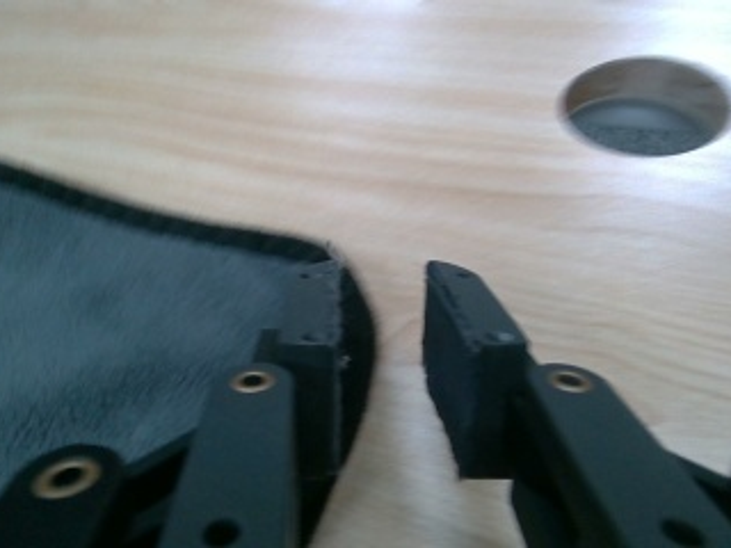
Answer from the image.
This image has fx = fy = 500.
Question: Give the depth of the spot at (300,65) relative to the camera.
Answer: Depth: 22.0 cm.

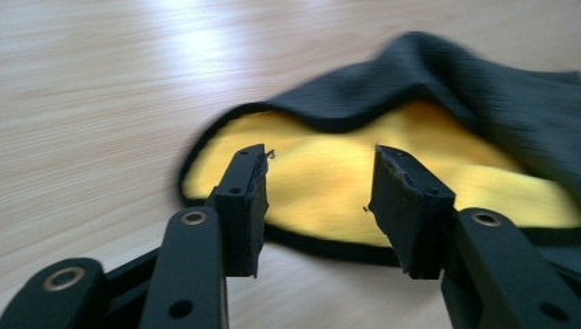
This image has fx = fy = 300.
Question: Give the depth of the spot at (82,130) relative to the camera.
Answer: Depth: 17.4 cm.

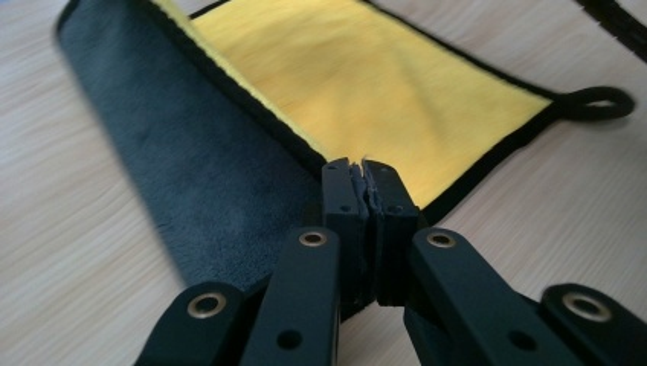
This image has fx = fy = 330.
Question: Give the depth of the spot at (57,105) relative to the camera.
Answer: Depth: 26.4 cm.

